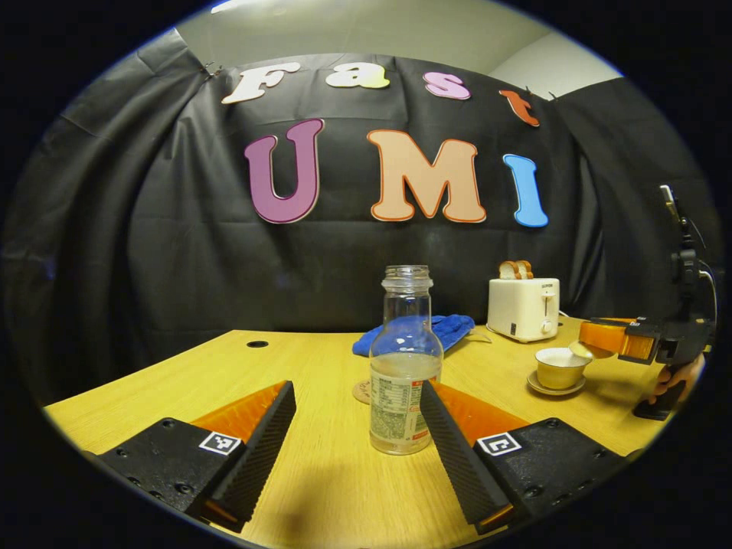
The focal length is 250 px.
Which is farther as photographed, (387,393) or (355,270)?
(355,270)

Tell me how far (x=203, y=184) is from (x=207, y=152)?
0.131m

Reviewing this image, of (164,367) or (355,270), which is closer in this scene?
(164,367)

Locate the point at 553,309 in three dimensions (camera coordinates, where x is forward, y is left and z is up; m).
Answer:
(0.422, -0.418, -0.085)

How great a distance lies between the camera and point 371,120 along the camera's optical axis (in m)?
0.596

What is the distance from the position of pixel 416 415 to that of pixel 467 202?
2.075 ft

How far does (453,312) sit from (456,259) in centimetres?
16.8

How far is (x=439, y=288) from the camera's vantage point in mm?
631

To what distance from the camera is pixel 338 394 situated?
0.987 ft

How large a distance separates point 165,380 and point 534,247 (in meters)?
0.982

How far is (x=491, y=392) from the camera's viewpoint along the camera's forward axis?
26.7 cm

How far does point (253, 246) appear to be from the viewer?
0.588 m

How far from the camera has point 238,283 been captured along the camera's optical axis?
590mm

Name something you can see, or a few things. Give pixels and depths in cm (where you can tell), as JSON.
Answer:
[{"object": "cream teacup", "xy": [560, 368]}, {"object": "clear water bottle", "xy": [403, 367]}, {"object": "round cork coaster", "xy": [360, 393], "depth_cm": 30.2}]

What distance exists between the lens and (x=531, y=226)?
0.641 metres

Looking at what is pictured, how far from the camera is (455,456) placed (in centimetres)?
6.7

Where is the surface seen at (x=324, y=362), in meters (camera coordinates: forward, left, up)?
(0.425, 0.077, -0.186)

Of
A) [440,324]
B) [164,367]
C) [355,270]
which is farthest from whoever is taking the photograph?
[355,270]
